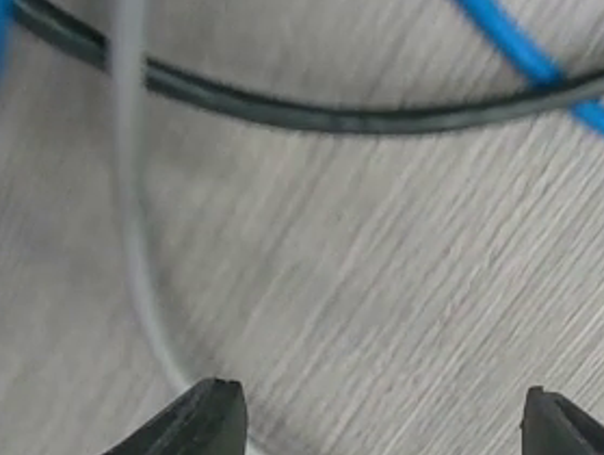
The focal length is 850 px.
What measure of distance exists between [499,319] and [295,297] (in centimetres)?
5.3

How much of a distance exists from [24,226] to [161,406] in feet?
0.191

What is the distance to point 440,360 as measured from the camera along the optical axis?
0.219m

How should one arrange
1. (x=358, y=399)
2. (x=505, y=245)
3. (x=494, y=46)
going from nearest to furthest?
(x=494, y=46), (x=505, y=245), (x=358, y=399)

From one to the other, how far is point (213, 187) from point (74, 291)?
41 mm

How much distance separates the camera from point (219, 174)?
0.189m

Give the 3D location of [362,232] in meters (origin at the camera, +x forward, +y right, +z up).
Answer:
(0.199, 0.014, -0.001)

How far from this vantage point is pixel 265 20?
6.84 inches

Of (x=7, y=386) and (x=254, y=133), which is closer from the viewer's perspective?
(x=254, y=133)

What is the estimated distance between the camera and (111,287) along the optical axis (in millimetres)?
201

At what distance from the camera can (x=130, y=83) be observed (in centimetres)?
17.1

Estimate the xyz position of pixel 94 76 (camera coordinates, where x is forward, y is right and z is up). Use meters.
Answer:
(0.177, -0.041, 0.030)

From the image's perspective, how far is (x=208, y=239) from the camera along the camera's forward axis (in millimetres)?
197

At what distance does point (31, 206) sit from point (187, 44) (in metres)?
0.050

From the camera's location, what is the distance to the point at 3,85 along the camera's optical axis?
6.95 inches

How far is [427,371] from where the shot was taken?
0.724 ft

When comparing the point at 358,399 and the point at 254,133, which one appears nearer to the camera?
the point at 254,133

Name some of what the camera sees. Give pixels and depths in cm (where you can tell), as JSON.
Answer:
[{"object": "table", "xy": [421, 291], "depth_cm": 20.8}, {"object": "black cable", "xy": [356, 118]}, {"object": "grey cable", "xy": [139, 204]}]
